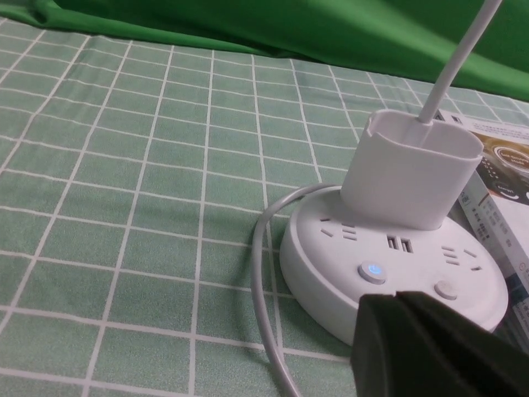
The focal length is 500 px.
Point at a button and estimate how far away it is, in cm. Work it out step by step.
Pixel: (371, 271)
Edges: (362, 262), (382, 283)
Size in pixels = √((382 - 362)² + (283 - 262)²) = 29 px
Real size ≈ 1.6 cm
Distance = focal length × real size / size in pixels = 500 × 1.6 / 29 = 27.6 cm
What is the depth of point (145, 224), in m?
0.344
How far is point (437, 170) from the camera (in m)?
0.300
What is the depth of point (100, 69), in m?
0.535
